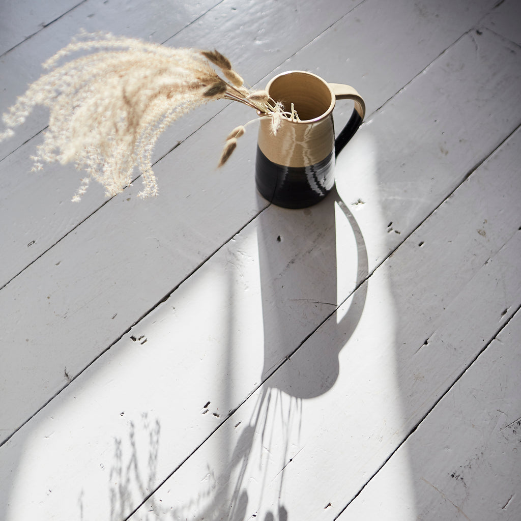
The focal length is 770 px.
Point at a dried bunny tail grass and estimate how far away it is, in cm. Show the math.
Location: (223, 66)
Edges: (207, 50), (241, 85)
Span in the image = √((241 - 207)² + (85 - 50)²) = 49 px
Actual span ≈ 6.4 cm
Depth = focal length · actual span / span in the image = 770 · 6.4 / 49 = 100.6 cm
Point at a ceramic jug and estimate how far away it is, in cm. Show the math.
Location: (303, 139)
Edges: (282, 205), (322, 79)
Span in the image = √((322 - 282)² + (205 - 79)²) = 132 px
Actual span ≈ 18.9 cm
Depth = focal length · actual span / span in the image = 770 · 18.9 / 132 = 110.2 cm
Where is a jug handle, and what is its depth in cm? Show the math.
Location: (354, 117)
Edges: (337, 155), (349, 85)
Span in the image = √((349 - 337)² + (155 - 85)²) = 71 px
Actual span ≈ 10.5 cm
Depth = focal length · actual span / span in the image = 770 · 10.5 / 71 = 113.9 cm
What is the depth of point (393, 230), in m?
1.207
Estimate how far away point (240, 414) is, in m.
1.095
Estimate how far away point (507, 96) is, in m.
1.308
